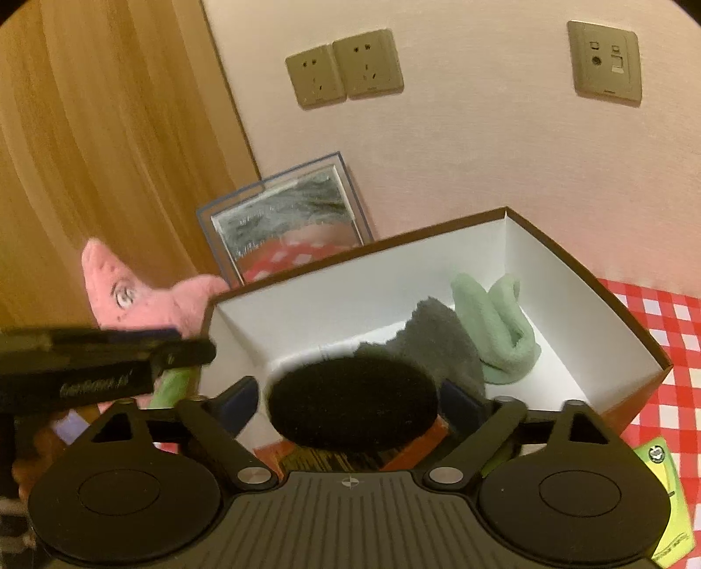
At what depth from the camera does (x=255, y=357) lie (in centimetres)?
38.4

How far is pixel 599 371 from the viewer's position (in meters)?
0.22

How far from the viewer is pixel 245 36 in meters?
0.38

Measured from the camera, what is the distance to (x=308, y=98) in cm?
41.4

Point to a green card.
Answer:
(666, 490)

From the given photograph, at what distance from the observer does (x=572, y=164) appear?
0.30 metres

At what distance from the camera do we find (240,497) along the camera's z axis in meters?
0.05

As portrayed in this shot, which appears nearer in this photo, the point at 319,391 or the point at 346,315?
the point at 319,391

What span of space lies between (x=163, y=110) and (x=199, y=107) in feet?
0.23

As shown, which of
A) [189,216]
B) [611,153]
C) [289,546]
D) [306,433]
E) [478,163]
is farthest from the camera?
[189,216]

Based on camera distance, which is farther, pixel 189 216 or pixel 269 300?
pixel 189 216

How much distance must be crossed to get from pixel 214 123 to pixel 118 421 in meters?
0.53

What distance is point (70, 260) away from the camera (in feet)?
1.01

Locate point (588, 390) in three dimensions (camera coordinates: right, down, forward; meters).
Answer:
(0.230, 0.084, 0.246)

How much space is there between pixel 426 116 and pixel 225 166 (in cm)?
34.0

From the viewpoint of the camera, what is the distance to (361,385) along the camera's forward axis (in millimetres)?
126

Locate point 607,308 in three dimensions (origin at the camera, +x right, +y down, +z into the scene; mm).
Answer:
(205, 4, 201)

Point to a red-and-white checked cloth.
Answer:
[657, 315]
